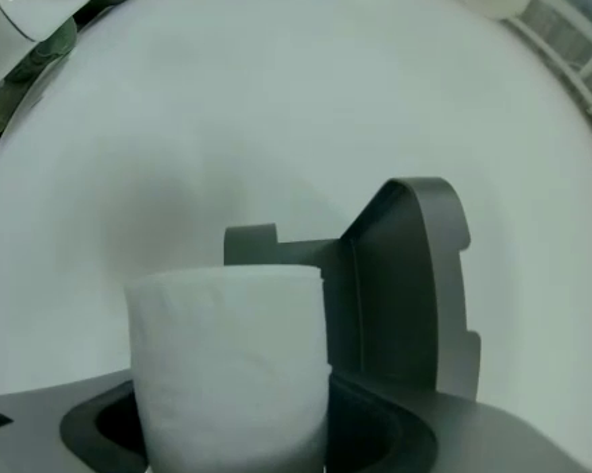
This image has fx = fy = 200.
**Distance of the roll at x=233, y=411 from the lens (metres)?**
roughly 0.050 metres

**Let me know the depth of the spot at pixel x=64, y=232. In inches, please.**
roughly 6.3 inches

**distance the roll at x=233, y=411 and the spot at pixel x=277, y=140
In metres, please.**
roughly 0.219 metres

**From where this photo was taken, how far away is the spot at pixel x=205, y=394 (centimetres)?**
roughly 4.8 centimetres

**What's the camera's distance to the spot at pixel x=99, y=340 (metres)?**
roughly 0.128 metres

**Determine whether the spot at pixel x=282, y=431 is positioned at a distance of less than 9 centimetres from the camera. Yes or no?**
yes

